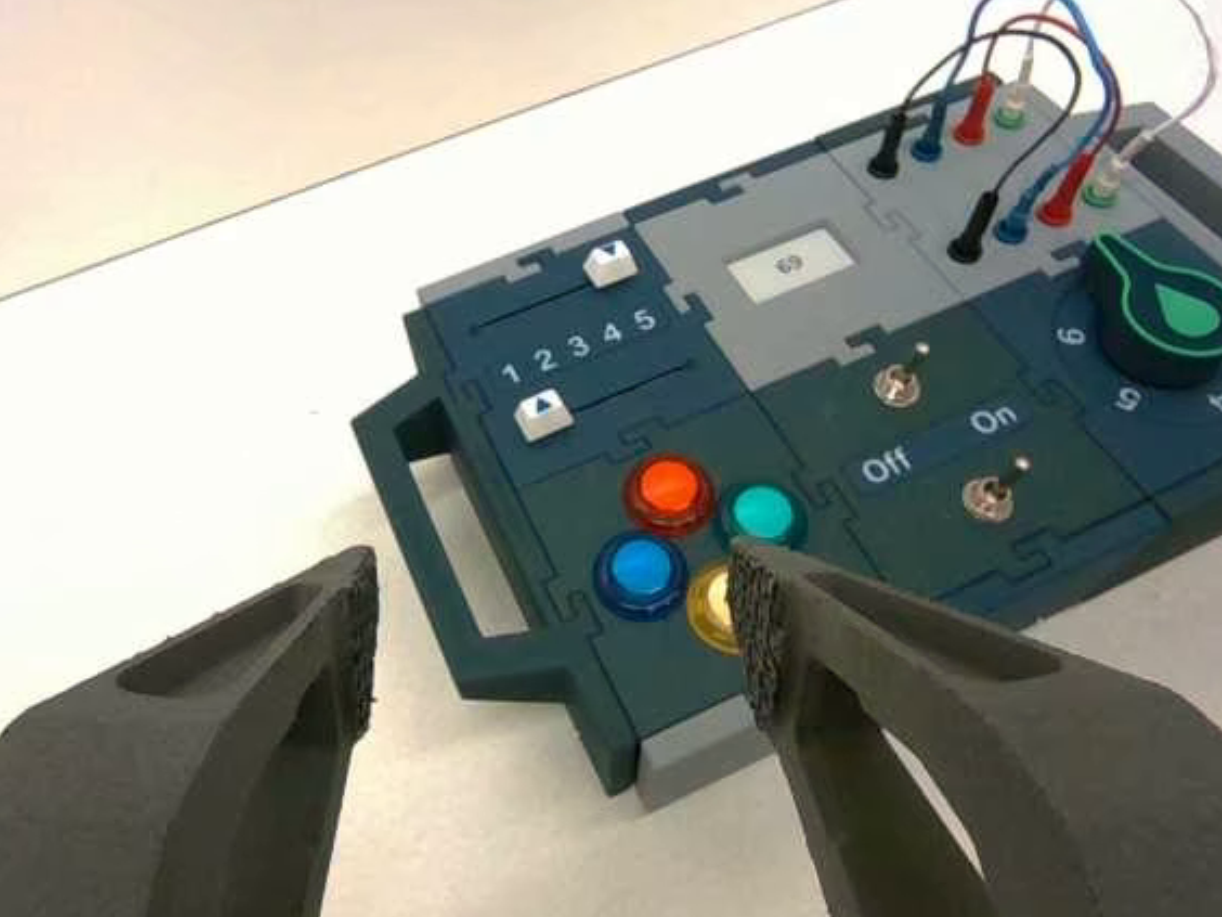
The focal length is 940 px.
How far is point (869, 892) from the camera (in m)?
0.10
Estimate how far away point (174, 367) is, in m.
0.51
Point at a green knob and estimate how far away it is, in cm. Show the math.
Pixel: (1175, 315)
Edge pixels: (1130, 376), (1178, 267)
Apparent size = √((1178 − 1130)² + (376 − 267)²) = 119 px
Actual size ≈ 4.5 cm
Depth = focal length × actual size / apparent size = 940 × 4.5 / 119 = 35.5 cm
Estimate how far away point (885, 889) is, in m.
0.10
